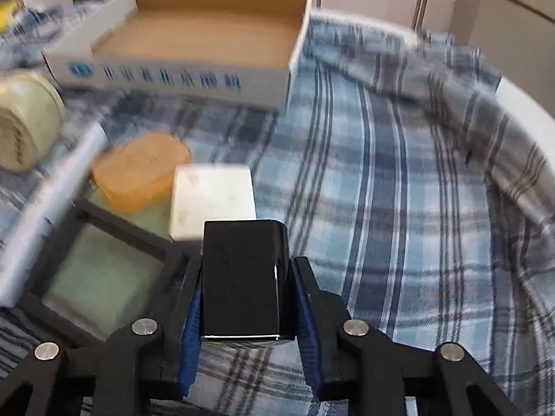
In this photo, the way the plaid-covered worktop at (406, 166) must go, left or right, to reach the cardboard tray at (193, 38) is left.
If the plaid-covered worktop at (406, 166) were picked up and set down at the glossy black box at (244, 277), it would have traveled across the image to the left.
The glossy black box at (244, 277) is the target; the vertical direction the plaid-covered worktop at (406, 166) needs to travel in the image is down.
In image terms, the vertical direction the cardboard tray at (193, 38) must move to reach the glossy black box at (244, 277) is down.
the depth move for the plaid-covered worktop at (406, 166) to reach the cardboard tray at (193, 38), relative to the camera, is farther
